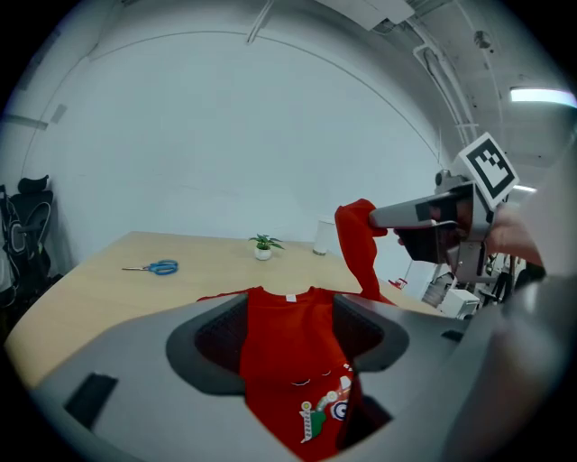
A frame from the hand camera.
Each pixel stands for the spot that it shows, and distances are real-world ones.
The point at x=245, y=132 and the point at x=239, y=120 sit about 7.8 cm from each other.
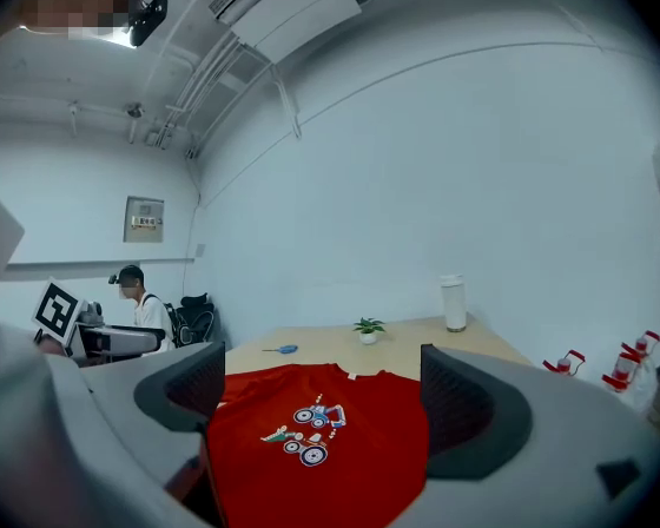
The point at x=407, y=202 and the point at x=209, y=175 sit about 231.5 cm from each other.
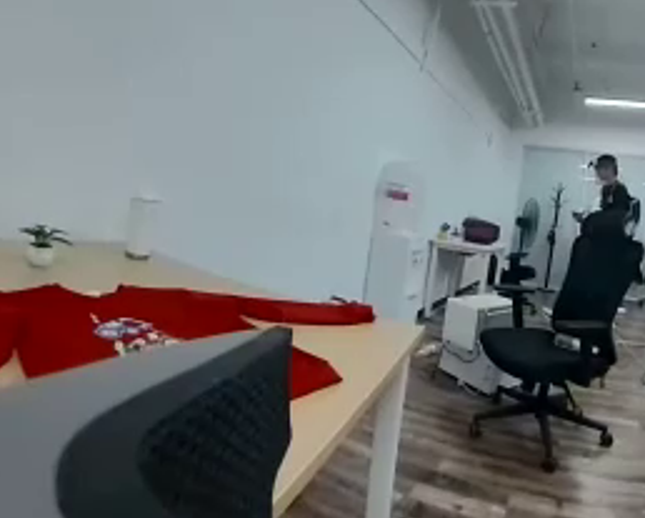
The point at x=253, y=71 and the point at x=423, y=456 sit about 173.7 cm from each other.
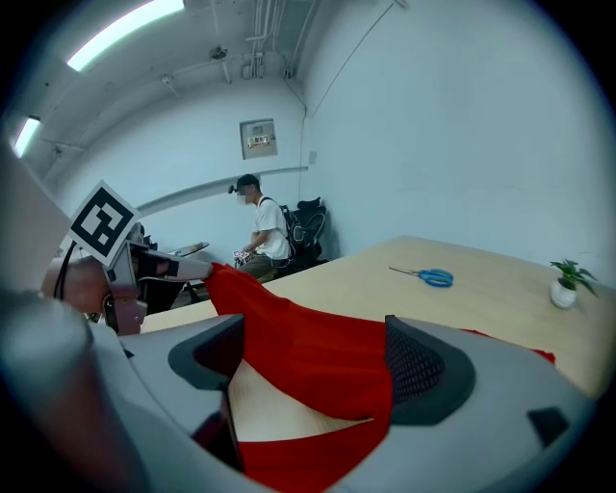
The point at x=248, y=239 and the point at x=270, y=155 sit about 118.1 cm from each other.
